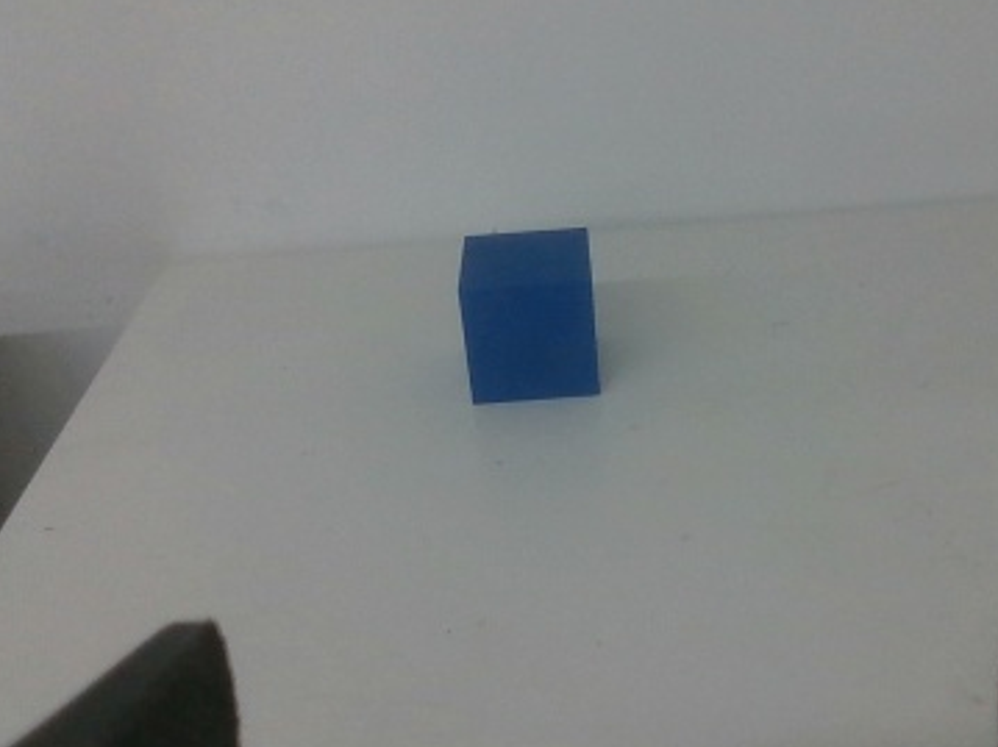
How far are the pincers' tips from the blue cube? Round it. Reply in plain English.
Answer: The straight-line distance between the gripper tips and the blue cube is 36cm.
